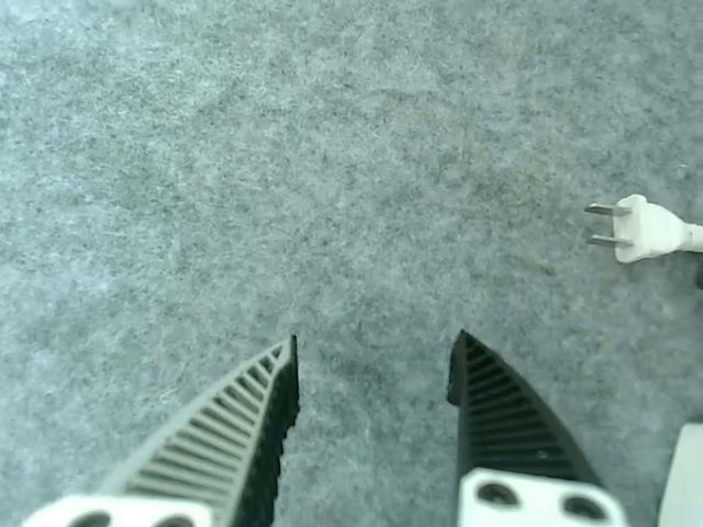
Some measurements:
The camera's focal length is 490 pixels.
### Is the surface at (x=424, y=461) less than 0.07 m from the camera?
no

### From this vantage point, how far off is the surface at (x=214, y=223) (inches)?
6.8 in

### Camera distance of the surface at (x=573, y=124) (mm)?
199 mm

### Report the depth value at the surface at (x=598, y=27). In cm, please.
20.9 cm

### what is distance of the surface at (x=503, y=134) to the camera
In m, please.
0.194 m

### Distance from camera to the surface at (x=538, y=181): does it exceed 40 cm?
no

